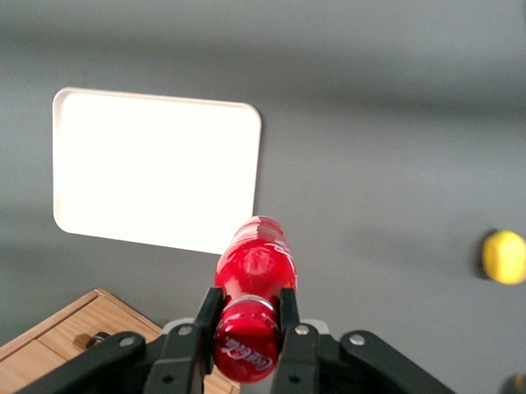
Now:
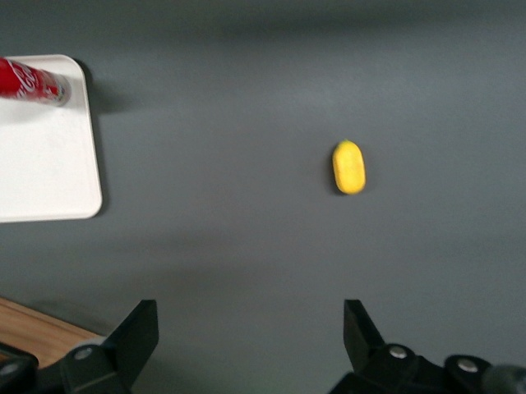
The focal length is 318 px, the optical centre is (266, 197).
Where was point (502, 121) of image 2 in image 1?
out of view
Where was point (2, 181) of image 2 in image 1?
[162, 208]
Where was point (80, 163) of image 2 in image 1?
[238, 205]
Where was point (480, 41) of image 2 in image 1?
out of view
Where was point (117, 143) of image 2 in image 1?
[279, 192]
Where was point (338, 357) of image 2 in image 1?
out of view
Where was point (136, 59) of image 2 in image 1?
[316, 117]
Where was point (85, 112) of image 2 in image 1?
[255, 159]
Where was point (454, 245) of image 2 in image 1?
out of view
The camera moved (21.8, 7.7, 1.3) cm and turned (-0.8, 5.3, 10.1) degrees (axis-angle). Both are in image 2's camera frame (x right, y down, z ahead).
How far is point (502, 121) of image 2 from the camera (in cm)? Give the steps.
Match in image 1: out of view, so can't triangulate
Estimated depth ~ 53.4 cm
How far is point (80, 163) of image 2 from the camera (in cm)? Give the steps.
Match in image 1: (238, 205)
Lens distortion: small
With the camera's turn undone = (238, 205) rotated by (0.8, -5.3, -10.1) degrees = (210, 208)
Parallax in x = 210 - 80 = 130 px
Pixels from centre = 210 - 266 = -56 px
Depth = (focal length * move right - pixels from centre * move ahead) / parallax = (318 * 21.8 - (-56) * 1.3) / 130 = (6932.4 - (-72.8)) / 130 = 7005.2 / 130 = 53.9 cm
